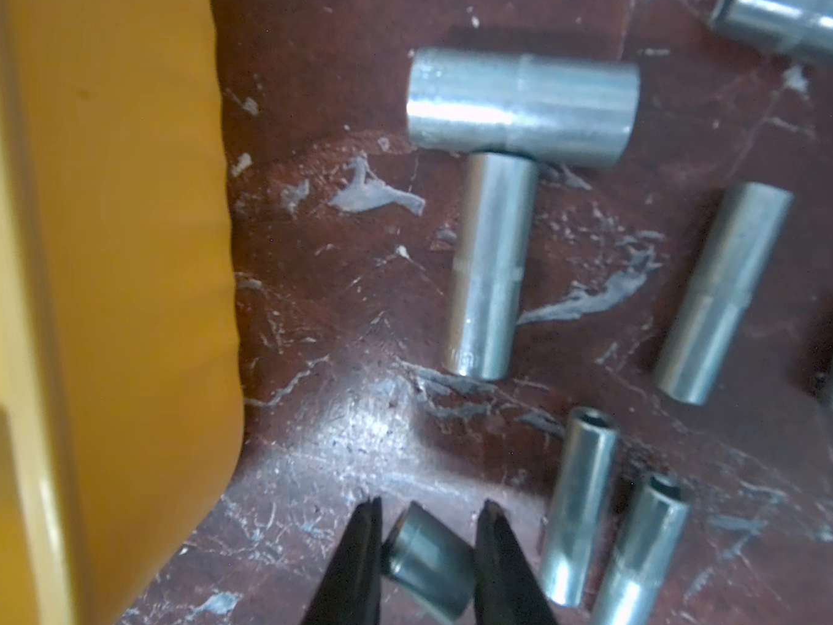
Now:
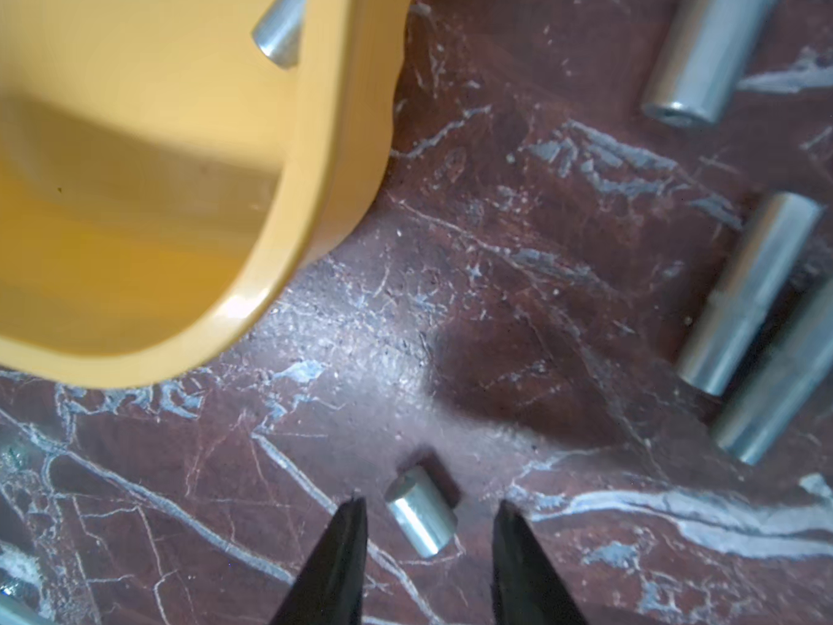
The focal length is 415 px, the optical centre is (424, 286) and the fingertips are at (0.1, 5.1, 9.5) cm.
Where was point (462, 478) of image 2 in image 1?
out of view
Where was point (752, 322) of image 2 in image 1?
[586, 537]
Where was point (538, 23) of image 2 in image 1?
[351, 285]
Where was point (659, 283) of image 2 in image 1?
[510, 490]
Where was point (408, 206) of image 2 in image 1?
[279, 446]
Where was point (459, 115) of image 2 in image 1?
[304, 365]
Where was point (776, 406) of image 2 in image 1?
[629, 609]
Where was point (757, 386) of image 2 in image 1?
[611, 591]
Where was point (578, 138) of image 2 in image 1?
[408, 374]
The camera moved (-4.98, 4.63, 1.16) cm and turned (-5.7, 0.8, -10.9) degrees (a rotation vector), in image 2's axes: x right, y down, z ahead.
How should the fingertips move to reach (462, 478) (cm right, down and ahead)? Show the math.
In image 1: out of view, so can't triangulate
Depth by eye ~ 13.6 cm
Right of the camera ~ 1.3 cm
Down from the camera ~ 5.9 cm
From the fingertips = (right, down, depth) - fingertips = (1.3, 5.9, 13.6) - (0.1, 5.1, 9.5) = (1.2, 0.8, 4.1) cm
Between the fingers? no
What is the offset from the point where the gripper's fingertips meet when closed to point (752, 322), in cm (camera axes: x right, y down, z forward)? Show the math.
In image 1: (586, 537)
Lens distortion: small
Without the rotation = (586, 537) rotated by (5.7, -0.8, 10.9) degrees = (527, 506)
Disparity in x = 527 - 752 = -225 px
Pixels from centre = 527 - 424 = 103 px
Depth = (focal length * move right - pixels from centre * move ahead) / disparity = (415 * (-4.98) - 103 * 1.16) / (-225) = (-2066.7 - 119.48) / (-225) = -2186.18 / (-225) = 9.7 cm
Right of the camera = (x - centre x) * depth / focal length = (752 - 424) * 9.7 / 415 = 7.7 cm
Down from the camera = (y - centre y) * depth / focal length = (322 - 286) * 9.7 / 415 = 0.8 cm
From the fingertips = (right, down, depth) - fingertips = (7.7, 0.8, 9.7) - (0.1, 5.1, 9.5) = (7.6, -4.3, 0.2) cm
Between the fingers? no
